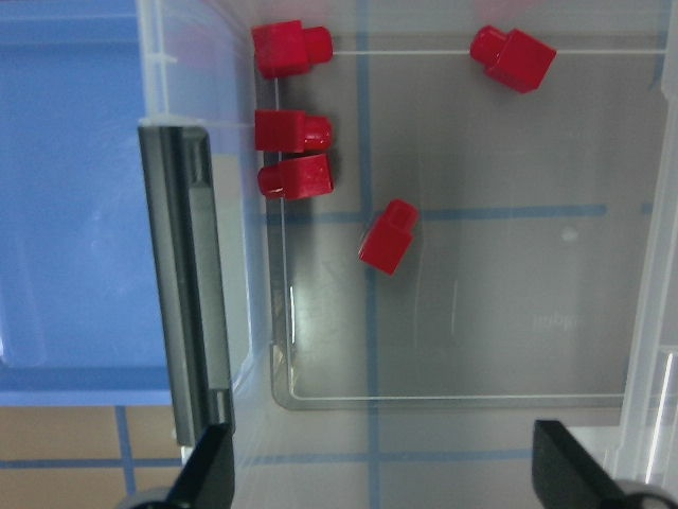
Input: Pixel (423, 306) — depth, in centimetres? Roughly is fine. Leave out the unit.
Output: 44
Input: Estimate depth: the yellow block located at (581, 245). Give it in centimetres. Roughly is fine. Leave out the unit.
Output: not found
